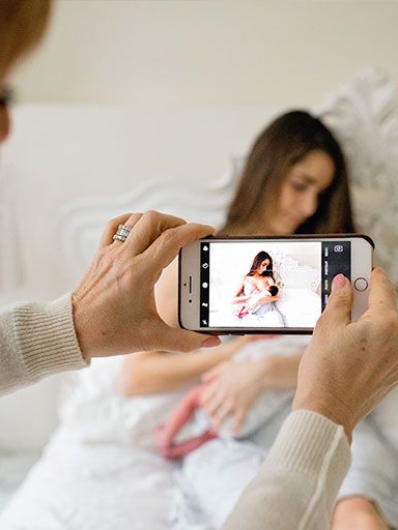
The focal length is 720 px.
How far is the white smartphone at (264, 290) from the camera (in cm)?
72.7
